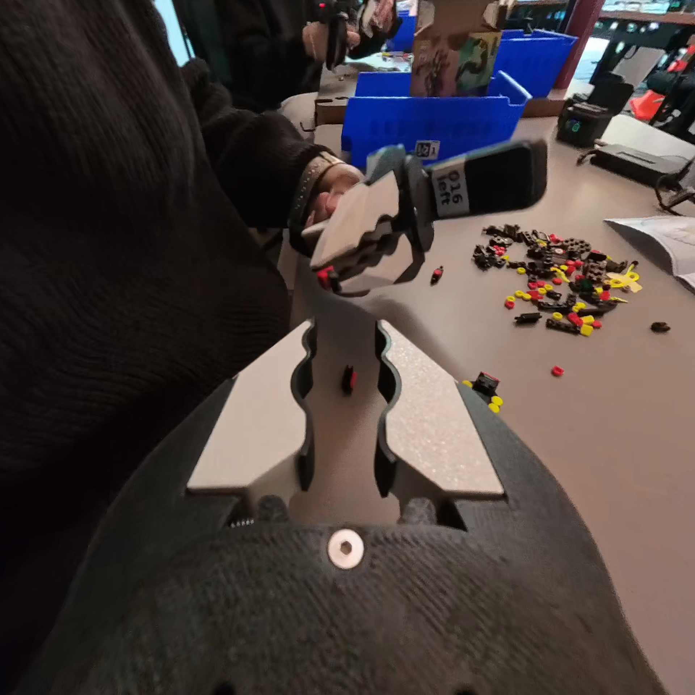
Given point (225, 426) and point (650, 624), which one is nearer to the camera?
point (225, 426)

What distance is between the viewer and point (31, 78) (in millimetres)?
119

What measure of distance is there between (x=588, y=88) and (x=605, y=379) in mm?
994

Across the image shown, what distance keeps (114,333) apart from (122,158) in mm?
97

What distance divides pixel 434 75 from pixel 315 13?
706 mm

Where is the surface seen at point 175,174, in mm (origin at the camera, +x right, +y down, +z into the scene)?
(-125, -126, 212)

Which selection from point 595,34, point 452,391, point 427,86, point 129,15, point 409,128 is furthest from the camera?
point 595,34

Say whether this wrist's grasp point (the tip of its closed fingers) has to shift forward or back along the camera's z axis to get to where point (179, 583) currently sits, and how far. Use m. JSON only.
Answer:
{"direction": "back", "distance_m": 0.107}

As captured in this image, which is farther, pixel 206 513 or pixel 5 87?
pixel 5 87

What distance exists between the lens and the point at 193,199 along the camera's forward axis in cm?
25.3

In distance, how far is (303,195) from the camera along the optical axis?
0.29 meters

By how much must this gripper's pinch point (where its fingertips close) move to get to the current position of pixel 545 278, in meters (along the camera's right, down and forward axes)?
(0.227, -0.065, 0.181)

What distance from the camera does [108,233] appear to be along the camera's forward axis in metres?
0.17

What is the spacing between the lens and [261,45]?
0.82m

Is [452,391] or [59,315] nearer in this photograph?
[452,391]

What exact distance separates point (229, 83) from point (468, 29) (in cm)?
81.4

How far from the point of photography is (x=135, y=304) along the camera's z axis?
0.18m

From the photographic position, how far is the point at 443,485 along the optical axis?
64 millimetres

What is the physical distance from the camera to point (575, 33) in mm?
714

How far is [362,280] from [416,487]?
0.12 metres

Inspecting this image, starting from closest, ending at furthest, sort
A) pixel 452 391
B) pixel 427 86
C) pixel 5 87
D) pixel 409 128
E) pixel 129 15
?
pixel 452 391 → pixel 5 87 → pixel 129 15 → pixel 409 128 → pixel 427 86

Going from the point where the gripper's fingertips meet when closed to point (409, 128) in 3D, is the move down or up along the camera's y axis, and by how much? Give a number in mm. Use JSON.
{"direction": "up", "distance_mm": 352}

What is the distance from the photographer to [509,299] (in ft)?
1.01

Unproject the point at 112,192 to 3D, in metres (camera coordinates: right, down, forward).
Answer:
(-0.129, -0.085, 0.160)

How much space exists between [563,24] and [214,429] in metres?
1.50

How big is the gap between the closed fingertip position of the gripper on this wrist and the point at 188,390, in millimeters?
115

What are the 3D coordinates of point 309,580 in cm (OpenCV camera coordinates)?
(-0.6, 3.7, 4.6)
